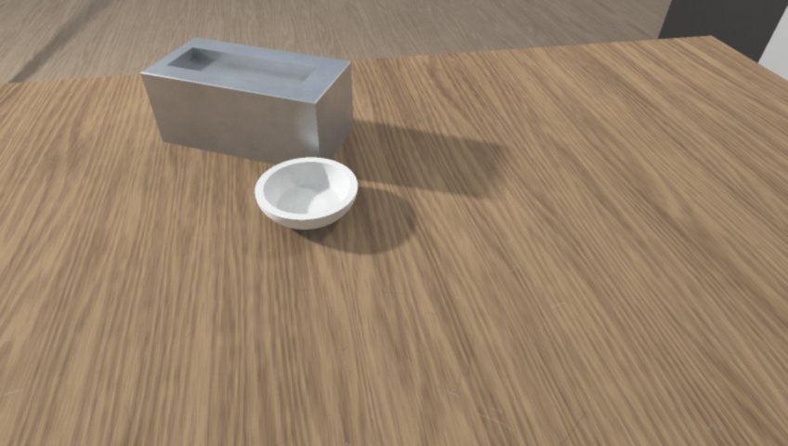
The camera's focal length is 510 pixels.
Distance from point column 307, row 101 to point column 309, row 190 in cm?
4.6
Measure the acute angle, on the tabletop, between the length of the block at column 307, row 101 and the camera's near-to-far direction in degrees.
74
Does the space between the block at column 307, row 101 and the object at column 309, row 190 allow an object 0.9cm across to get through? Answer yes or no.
no
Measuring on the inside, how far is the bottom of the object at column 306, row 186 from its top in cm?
1.1
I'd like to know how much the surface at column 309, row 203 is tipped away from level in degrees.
0
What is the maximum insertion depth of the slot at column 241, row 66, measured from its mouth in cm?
0.7
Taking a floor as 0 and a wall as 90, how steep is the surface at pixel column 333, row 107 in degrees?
90
